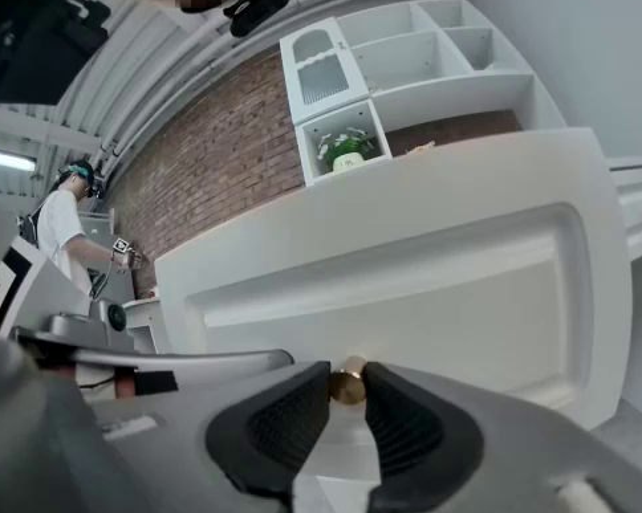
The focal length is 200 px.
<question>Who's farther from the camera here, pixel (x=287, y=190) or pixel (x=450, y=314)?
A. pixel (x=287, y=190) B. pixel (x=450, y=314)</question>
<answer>A</answer>
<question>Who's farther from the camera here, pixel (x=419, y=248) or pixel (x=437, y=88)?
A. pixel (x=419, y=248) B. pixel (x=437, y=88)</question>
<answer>B</answer>
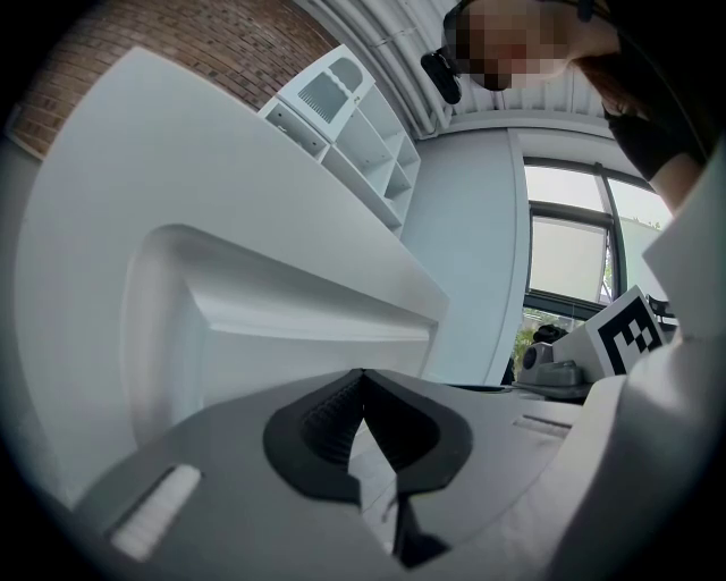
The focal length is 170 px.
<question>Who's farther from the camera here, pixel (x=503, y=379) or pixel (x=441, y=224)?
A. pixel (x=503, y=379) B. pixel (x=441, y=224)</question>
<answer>B</answer>
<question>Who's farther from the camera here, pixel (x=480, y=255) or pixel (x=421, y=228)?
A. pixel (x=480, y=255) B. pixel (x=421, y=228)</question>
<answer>B</answer>
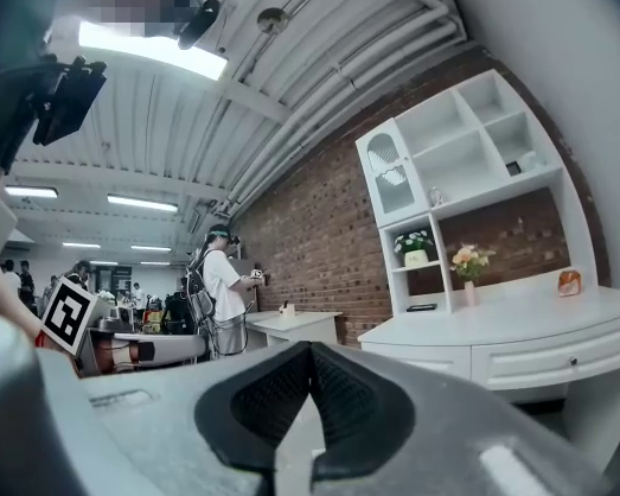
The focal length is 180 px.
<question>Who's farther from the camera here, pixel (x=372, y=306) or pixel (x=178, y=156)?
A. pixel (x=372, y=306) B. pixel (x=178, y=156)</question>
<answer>B</answer>
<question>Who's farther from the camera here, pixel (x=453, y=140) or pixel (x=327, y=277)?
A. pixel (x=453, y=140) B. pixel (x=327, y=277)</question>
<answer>B</answer>
